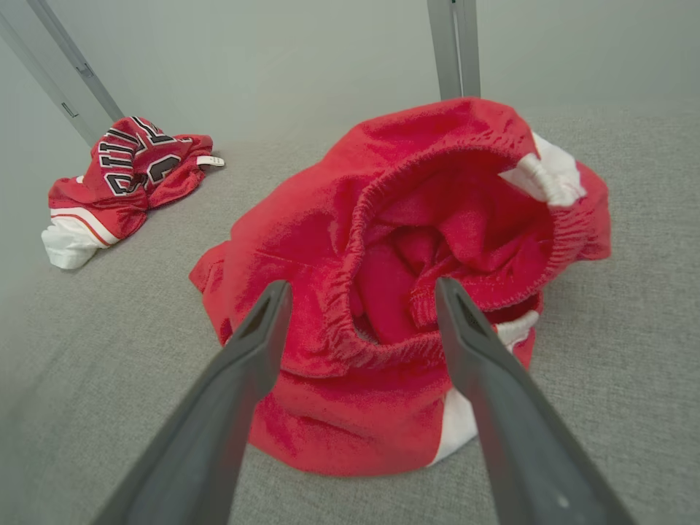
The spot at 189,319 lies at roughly 26.8 cm from the camera.
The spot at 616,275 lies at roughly 18.5 cm from the camera.
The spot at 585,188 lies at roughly 13.6 cm from the camera.
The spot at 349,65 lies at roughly 70.0 cm from the camera.
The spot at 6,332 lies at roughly 35.8 cm from the camera.
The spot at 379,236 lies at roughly 17.1 cm from the camera.
